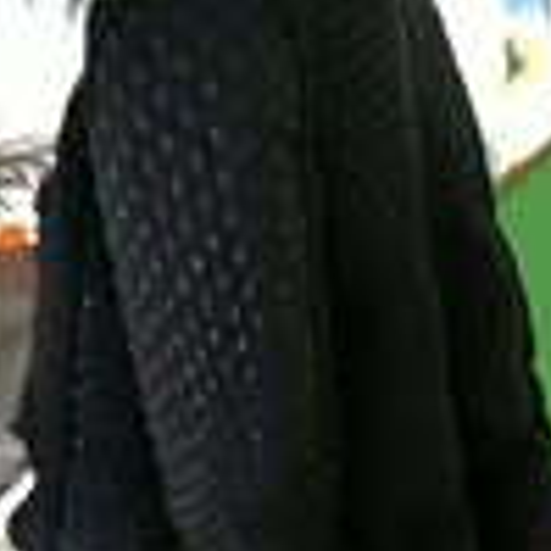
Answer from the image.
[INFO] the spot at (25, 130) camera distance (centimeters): 22.3
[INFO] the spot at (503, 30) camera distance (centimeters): 30.4
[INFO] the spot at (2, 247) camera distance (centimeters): 26.2
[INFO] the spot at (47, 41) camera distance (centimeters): 20.2
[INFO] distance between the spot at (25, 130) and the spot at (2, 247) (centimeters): 5.1
